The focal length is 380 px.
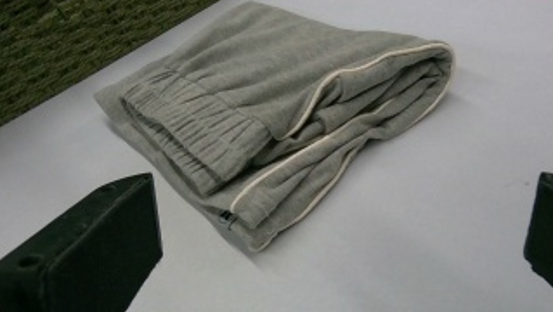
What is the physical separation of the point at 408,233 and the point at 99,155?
9.97 inches

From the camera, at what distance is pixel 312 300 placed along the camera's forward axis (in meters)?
0.188

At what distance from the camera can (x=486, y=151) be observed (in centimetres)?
21.7

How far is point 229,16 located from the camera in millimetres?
364

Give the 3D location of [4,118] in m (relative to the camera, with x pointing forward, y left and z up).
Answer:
(0.399, 0.272, 0.037)

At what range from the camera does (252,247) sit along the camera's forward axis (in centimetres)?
20.6

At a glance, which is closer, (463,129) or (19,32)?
(463,129)

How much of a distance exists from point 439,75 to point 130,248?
0.227 m

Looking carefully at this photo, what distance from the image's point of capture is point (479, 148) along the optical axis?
0.221 metres

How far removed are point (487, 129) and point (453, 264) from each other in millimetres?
98

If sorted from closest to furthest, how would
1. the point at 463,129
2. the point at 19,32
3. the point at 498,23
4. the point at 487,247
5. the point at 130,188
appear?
the point at 130,188
the point at 487,247
the point at 463,129
the point at 498,23
the point at 19,32

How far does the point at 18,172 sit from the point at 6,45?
0.128 metres

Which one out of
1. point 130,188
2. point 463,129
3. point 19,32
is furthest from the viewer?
point 19,32

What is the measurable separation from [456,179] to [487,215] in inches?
1.11

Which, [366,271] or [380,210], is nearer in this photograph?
[366,271]

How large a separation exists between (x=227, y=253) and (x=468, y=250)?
0.131 metres

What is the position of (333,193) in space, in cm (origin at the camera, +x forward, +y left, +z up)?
(22.9, -3.6, -2.3)

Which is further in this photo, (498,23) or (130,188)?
(498,23)

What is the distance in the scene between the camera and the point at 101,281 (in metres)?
0.071

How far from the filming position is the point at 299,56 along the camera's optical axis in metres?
0.285

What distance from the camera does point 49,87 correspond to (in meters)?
0.410

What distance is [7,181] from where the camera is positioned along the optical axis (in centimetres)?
33.2

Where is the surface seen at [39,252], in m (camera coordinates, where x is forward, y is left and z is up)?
(0.063, 0.038, -0.016)
